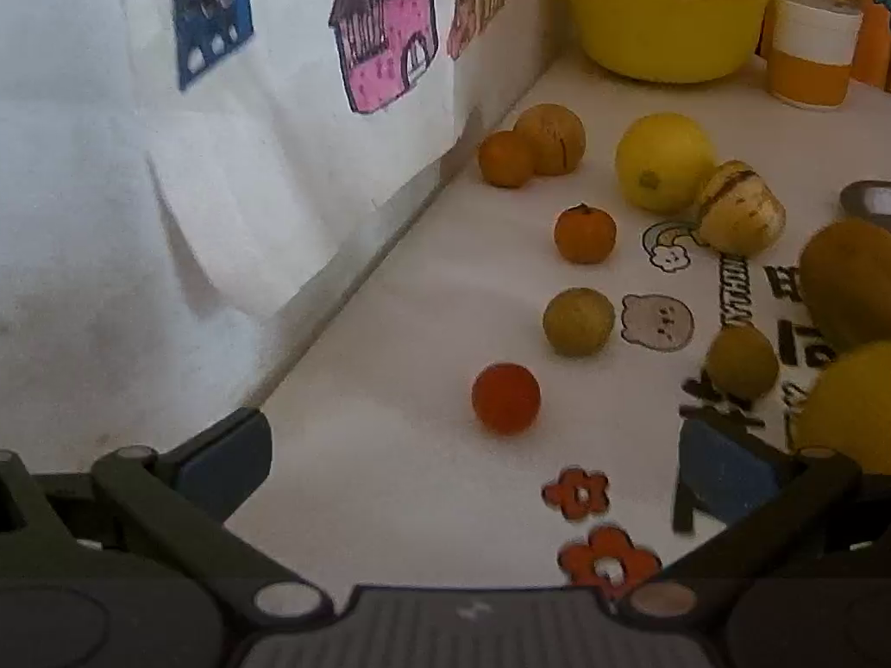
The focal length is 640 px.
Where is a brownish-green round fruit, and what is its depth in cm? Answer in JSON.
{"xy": [577, 321], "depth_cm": 24.2}
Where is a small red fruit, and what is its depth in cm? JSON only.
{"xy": [505, 397], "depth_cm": 21.1}
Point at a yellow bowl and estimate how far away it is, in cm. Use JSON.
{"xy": [663, 31], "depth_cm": 47.2}
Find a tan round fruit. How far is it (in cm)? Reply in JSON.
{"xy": [554, 138], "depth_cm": 37.3}
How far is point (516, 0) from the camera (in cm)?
45.2
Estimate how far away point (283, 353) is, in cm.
24.4
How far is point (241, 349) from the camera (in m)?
0.22
